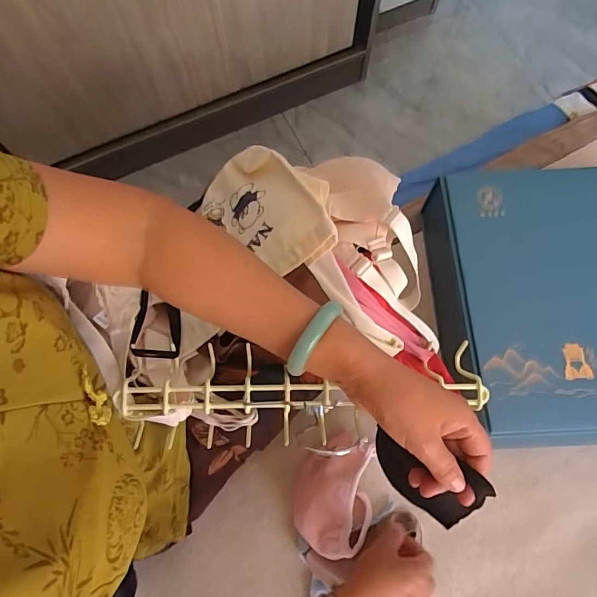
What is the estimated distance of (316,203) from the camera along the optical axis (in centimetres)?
40.9

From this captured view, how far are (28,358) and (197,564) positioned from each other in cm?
40.0

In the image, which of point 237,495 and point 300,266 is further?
point 237,495

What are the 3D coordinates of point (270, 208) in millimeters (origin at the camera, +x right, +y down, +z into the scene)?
(-30, -97, 450)

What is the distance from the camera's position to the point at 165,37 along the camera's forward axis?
921 millimetres

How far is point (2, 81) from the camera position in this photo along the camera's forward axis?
86.3 centimetres

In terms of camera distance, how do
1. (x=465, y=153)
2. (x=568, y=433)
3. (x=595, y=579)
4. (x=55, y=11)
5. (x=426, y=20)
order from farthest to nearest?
(x=426, y=20)
(x=55, y=11)
(x=465, y=153)
(x=595, y=579)
(x=568, y=433)

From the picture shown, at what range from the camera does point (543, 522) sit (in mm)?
519

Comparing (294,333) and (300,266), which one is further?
(300,266)

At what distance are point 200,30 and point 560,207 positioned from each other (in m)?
0.86

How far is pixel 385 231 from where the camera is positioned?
17.07 inches

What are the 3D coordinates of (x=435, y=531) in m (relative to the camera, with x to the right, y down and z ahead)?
(0.171, 0.292, 0.522)

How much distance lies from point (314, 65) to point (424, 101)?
42.3cm

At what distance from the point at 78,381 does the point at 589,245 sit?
56.0 centimetres

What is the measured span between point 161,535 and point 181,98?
1.01 meters

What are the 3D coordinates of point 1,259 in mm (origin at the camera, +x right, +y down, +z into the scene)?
(-171, -22, 241)

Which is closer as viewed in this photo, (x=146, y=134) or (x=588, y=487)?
(x=588, y=487)

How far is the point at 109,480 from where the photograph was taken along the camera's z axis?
0.26 m

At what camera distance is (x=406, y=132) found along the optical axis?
55.76 inches

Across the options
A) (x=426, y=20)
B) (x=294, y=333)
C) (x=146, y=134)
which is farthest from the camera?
(x=426, y=20)

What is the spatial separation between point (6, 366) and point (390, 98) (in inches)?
57.35

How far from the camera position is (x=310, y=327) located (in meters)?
0.31

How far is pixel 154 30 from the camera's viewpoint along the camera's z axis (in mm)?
895
